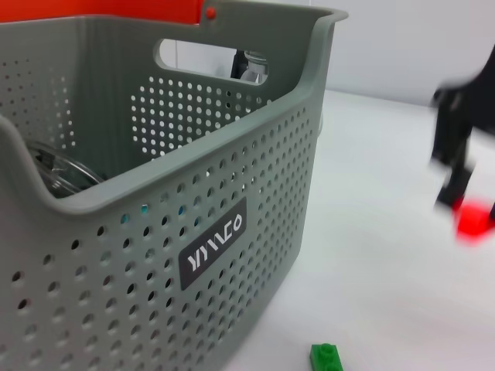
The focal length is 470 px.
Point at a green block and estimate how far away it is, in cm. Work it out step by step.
Position in the image: (323, 352)
Endpoints: (310, 357), (339, 357)
Size in pixels = 339 - 310 = 29 px
Physical size ~ 1.7 cm
Depth = focal length * physical size / size in pixels = 470 * 1.7 / 29 = 27.6 cm
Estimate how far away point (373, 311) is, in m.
0.34
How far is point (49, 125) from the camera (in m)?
0.41
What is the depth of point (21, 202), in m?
0.12
